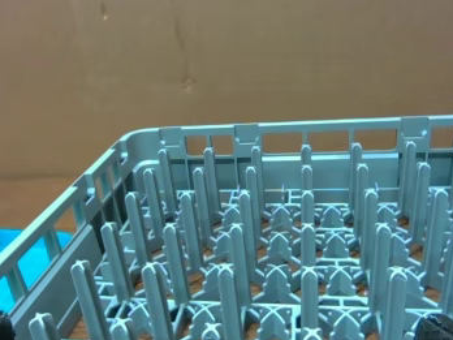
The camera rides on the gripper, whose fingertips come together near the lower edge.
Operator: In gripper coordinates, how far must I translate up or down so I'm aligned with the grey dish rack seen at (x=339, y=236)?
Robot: Down by 15.3 centimeters.
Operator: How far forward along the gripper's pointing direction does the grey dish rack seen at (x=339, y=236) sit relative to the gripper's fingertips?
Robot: Approx. 28.6 centimeters.
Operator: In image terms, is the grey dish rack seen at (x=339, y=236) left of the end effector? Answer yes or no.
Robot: No.
